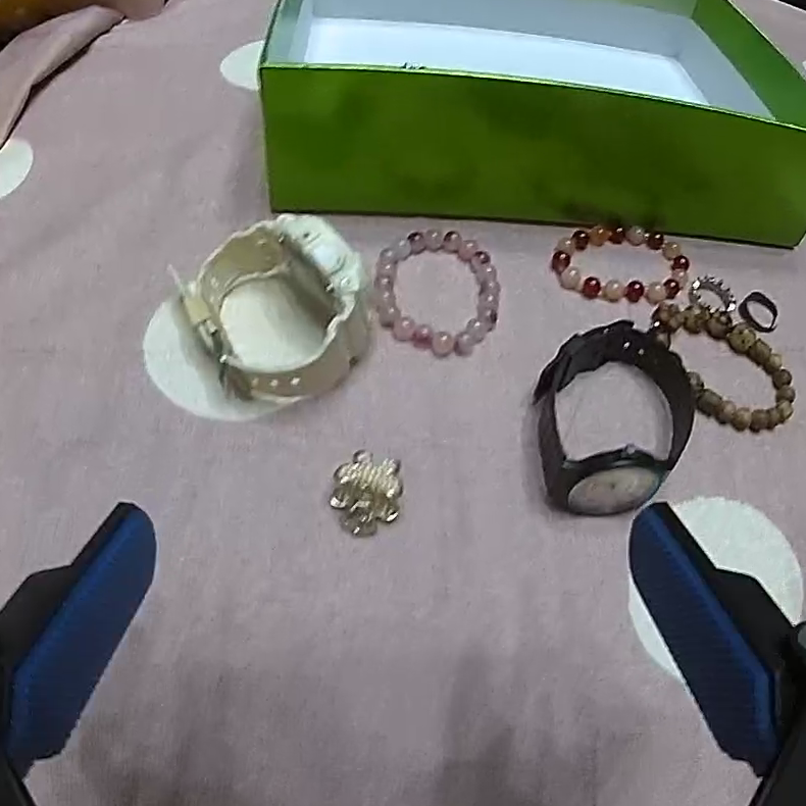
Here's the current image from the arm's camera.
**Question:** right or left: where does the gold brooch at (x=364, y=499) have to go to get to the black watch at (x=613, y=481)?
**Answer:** right

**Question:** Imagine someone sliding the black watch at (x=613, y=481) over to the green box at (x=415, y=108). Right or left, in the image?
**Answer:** left

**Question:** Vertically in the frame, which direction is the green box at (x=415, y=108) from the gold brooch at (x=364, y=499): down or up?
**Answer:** up

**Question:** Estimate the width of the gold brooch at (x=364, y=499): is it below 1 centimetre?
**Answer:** no

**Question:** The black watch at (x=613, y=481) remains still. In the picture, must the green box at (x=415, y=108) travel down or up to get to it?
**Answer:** down

